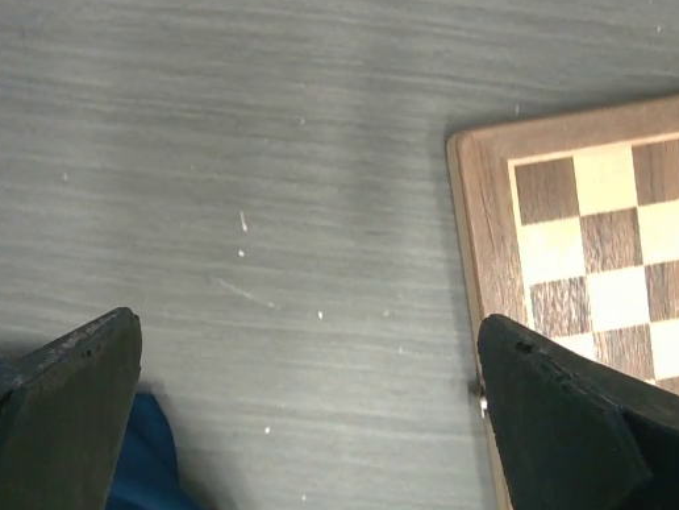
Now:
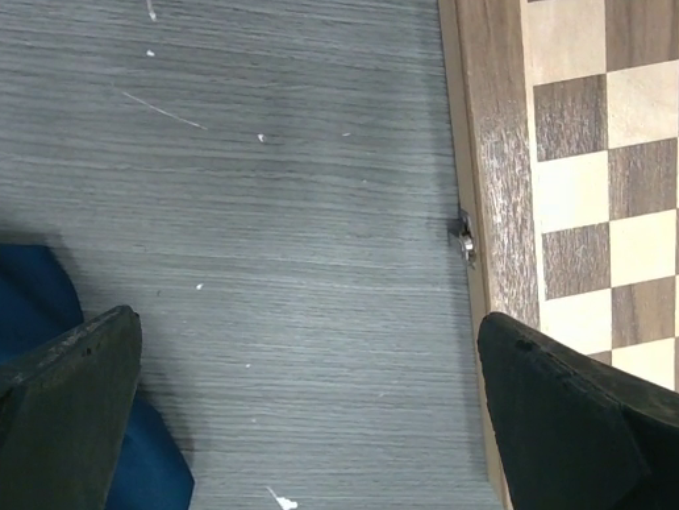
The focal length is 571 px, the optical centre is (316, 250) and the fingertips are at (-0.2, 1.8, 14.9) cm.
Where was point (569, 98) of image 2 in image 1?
[558, 293]
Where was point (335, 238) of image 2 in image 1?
[376, 394]
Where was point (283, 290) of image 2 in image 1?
[334, 435]
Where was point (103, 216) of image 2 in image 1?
[197, 372]
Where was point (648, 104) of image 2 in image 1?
[621, 298]
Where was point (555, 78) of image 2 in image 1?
[547, 279]
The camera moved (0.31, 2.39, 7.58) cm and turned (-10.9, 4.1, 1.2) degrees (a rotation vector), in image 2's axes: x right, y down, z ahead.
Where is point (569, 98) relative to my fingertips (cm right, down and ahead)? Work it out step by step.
Same point in image 1: (558, 293)
Lens distortion: small
Without the rotation = (558, 293) rotated by (10.9, -4.1, -1.2) degrees = (512, 180)
Shift in y = 180 - 98 = 82 px
Pixels from centre = 180 - 250 = -70 px
Depth = (focal length * move down - pixels from centre * move ahead) / shift = (571 * 2.39 - (-70) * 7.58) / 82 = (1364.69 - (-530.6)) / 82 = 1895.29 / 82 = 23.1 cm
Right of the camera = (x - centre x) * depth / focal length = (569 - 316) * 23.1 / 571 = 10.2 cm
Down from the camera = (y - centre y) * depth / focal length = (98 - 250) * 23.1 / 571 = -6.1 cm
Offset = (right, down, depth) - fingertips = (10.2, -6.1, 23.1) - (-0.2, 1.8, 14.9) = (10.4, -7.9, 8.2) cm
Is that point where the fingertips would close? no
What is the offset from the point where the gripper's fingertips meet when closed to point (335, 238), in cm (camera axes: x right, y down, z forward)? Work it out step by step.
Same point in image 1: (376, 394)
Lens distortion: small
Without the rotation = (376, 394) rotated by (10.9, -4.1, -1.2) degrees = (335, 281)
Shift in y = 281 - 238 = 43 px
Pixels from centre = 281 - 250 = 31 px
Depth = (focal length * move down - pixels from centre * move ahead) / shift = (571 * 2.39 - 31 * 7.58) / 43 = (1364.69 - 234.98) / 43 = 1129.71 / 43 = 26.3 cm
Right of the camera = (x - centre x) * depth / focal length = (335 - 316) * 26.3 / 571 = 0.9 cm
Down from the camera = (y - centre y) * depth / focal length = (238 - 250) * 26.3 / 571 = -0.6 cm
Offset = (right, down, depth) - fingertips = (0.9, -0.6, 26.3) - (-0.2, 1.8, 14.9) = (1.1, -2.4, 11.4) cm
Is that point where the fingertips would close? no
